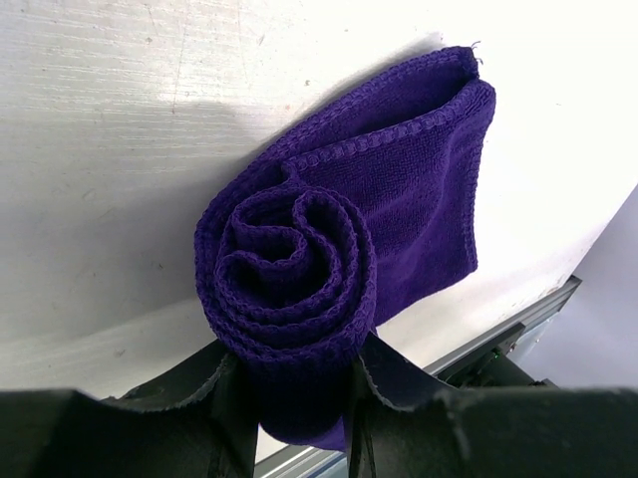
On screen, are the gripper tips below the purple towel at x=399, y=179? Yes.
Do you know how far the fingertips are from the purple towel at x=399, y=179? 6.0 cm.
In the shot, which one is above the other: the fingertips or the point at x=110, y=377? The fingertips appear above the point at x=110, y=377 in the shot.
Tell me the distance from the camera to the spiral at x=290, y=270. Roughly 10.2 cm.
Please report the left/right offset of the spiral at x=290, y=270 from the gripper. It comes to 0.1 cm left.
